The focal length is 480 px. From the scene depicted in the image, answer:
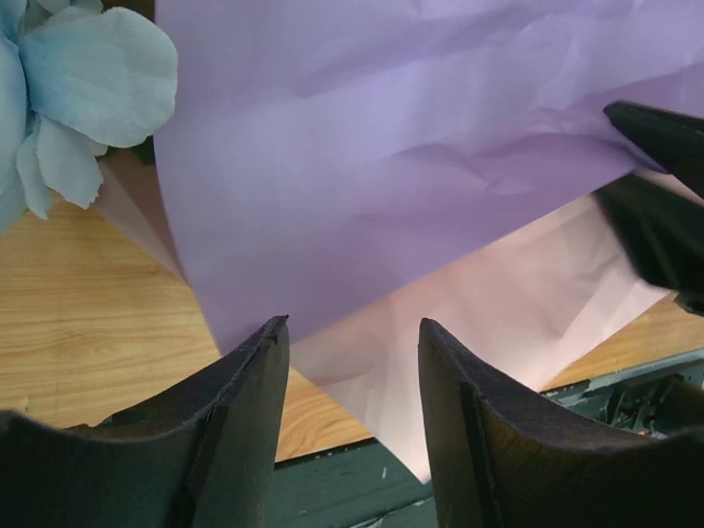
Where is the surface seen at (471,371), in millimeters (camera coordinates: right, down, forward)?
(25, 22, 99)

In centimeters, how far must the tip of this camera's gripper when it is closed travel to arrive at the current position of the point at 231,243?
5.1

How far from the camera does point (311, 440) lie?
0.865ft

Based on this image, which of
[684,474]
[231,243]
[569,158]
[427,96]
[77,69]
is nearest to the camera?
[684,474]

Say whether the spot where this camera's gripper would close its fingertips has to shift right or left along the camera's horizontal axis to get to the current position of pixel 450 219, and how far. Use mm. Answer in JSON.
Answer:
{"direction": "right", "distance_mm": 40}

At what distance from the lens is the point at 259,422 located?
9.8 cm

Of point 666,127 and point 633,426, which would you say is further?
point 633,426

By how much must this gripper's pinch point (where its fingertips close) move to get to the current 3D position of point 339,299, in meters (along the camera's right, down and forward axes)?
(-0.005, -0.005, 0.035)

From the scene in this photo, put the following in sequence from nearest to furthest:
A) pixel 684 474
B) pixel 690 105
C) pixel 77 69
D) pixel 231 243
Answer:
1. pixel 684 474
2. pixel 77 69
3. pixel 231 243
4. pixel 690 105

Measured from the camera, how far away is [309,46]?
6.16 inches

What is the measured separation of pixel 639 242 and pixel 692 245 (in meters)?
0.032

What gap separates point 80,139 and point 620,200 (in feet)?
0.703

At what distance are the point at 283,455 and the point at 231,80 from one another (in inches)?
7.64

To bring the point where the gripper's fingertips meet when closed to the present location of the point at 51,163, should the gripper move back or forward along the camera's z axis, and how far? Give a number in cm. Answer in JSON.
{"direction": "back", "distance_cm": 5.0}

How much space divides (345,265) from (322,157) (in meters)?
0.041

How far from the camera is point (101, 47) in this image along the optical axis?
93 mm

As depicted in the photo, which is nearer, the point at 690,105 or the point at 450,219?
the point at 450,219

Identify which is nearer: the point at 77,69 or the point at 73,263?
the point at 77,69

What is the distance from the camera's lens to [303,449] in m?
0.262

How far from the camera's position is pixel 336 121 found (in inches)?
6.83

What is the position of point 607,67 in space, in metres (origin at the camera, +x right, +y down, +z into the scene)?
(0.134, -0.103, 0.246)

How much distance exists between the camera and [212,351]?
0.212 meters

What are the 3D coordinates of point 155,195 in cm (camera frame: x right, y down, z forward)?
(-7.1, -2.5, 17.2)

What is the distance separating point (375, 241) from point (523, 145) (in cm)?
8.7

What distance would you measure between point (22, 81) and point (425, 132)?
0.465 feet

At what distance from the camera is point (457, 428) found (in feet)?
0.301

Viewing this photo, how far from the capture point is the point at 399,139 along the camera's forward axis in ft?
0.624
